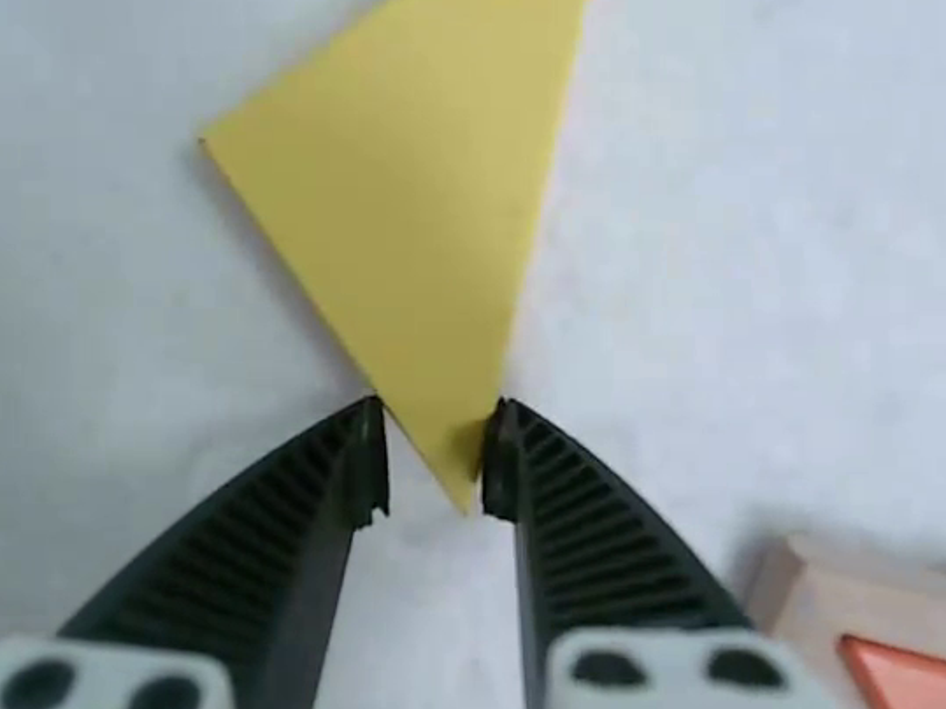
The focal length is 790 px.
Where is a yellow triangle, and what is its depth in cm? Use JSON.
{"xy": [388, 162], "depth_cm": 12.0}
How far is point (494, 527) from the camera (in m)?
0.14
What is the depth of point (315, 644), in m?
0.10
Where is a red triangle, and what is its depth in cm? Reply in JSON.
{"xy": [915, 692], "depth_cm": 12.8}
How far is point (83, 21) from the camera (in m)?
0.13
